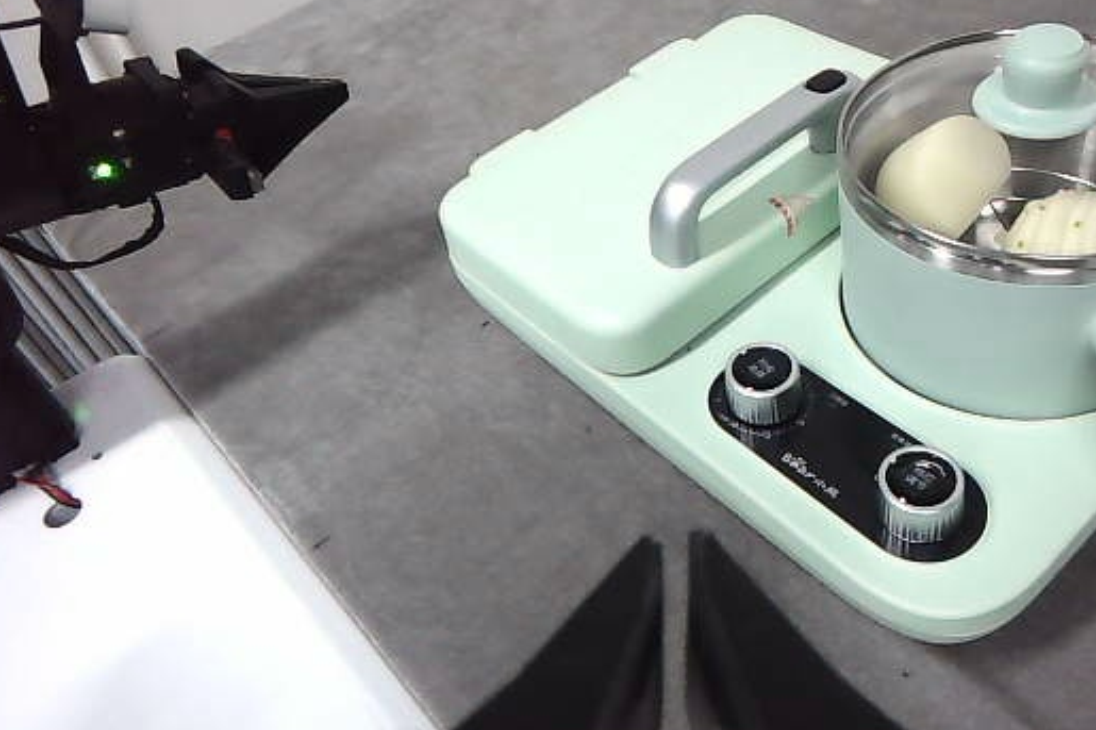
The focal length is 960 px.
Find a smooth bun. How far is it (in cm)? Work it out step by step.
Pixel: (941, 173)
Edges: (906, 140), (982, 205)
Size in pixels = √((982 - 906)² + (205 - 140)²) = 100 px
Physical size ≈ 4.3 cm
Depth = focal length · physical size / size in pixels = 960 · 4.3 / 100 = 41.3 cm
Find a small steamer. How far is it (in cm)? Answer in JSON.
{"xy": [1037, 286], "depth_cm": 35.3}
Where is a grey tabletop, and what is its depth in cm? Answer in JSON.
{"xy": [507, 471], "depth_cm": 49.0}
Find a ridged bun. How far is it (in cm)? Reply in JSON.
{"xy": [1073, 222], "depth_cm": 38.2}
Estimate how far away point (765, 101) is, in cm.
52.8
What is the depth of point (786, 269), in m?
0.487
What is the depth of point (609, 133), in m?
0.531
